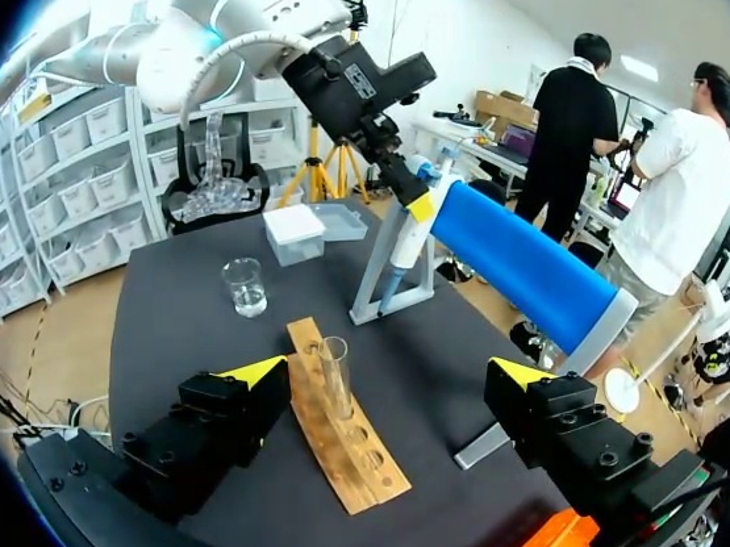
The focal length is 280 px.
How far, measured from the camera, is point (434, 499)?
24.5 cm

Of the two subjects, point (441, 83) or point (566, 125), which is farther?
point (441, 83)

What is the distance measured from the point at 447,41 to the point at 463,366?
3.068 meters

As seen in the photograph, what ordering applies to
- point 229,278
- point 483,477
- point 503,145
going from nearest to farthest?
1. point 483,477
2. point 229,278
3. point 503,145

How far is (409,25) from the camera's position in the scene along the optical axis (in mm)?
1775

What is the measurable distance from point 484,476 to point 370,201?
8.026ft

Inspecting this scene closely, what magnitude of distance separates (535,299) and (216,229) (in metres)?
0.713

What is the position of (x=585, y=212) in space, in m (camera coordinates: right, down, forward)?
(1.233, -0.338, 1.168)

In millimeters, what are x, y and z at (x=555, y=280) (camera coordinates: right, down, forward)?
(158, 7, 191)

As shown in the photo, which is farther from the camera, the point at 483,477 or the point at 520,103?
the point at 520,103

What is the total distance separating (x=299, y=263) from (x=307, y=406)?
1.036ft

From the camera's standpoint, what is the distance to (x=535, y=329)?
4.553ft

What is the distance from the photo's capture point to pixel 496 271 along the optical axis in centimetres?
24.2

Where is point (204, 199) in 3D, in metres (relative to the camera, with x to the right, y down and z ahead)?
(-0.896, -0.397, 1.314)

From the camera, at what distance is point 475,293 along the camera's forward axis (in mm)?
1670

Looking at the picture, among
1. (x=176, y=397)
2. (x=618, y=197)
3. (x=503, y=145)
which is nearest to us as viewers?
(x=176, y=397)

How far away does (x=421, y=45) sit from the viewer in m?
1.965

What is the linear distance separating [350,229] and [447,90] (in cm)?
274.7

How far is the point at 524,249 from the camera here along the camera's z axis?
0.216m

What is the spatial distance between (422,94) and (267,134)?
5.685 ft

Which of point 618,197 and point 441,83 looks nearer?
point 618,197

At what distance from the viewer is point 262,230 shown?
0.655 metres

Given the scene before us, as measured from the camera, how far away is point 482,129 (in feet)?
6.277
